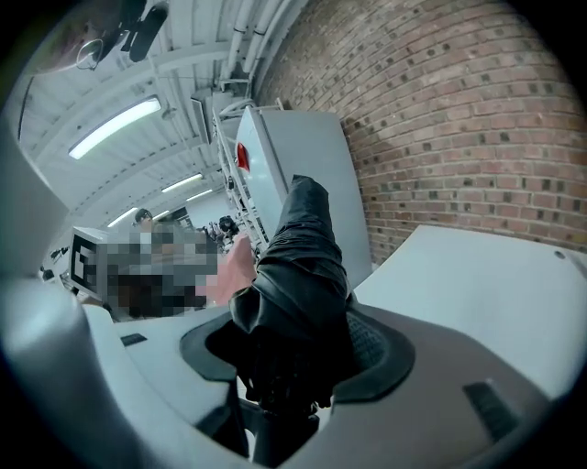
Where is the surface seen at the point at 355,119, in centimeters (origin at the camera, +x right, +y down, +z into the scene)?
(37.4, -70.7, 66.6)

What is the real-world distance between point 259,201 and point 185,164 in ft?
12.118

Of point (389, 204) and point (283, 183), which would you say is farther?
point (389, 204)

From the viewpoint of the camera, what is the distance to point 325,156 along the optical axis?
0.675m

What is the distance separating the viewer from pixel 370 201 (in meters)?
0.871

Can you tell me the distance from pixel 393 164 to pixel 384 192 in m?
0.182

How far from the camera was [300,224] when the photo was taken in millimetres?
130

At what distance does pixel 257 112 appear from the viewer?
1.566 ft

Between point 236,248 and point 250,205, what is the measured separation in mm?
471

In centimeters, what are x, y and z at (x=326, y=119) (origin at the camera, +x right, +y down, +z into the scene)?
(18.1, -66.0, 65.0)

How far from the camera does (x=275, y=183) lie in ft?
1.845

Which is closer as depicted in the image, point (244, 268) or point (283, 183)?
point (283, 183)

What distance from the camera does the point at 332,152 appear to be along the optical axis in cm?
69.4

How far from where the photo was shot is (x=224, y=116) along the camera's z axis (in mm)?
896

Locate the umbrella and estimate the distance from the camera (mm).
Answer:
(299, 265), 97 mm

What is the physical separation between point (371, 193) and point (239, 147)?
2.838 ft

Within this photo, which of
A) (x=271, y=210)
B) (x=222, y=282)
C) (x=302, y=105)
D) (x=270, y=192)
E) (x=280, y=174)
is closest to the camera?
(x=280, y=174)

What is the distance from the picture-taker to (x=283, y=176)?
0.582 metres
